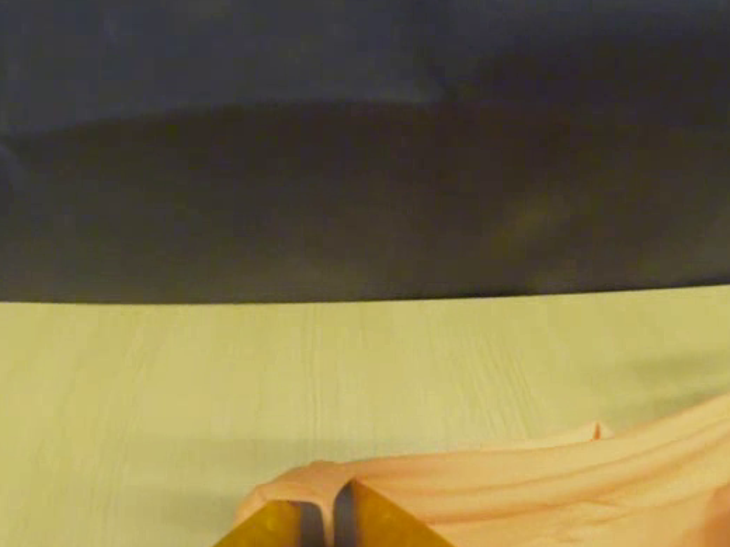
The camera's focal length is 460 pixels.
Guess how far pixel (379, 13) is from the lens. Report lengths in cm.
23.2 cm
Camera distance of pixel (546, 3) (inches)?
8.7 in
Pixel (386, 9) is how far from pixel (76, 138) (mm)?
228 mm
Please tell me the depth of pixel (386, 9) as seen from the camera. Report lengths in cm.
23.0 cm
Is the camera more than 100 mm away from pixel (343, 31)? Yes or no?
Yes
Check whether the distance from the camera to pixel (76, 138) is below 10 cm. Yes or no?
No
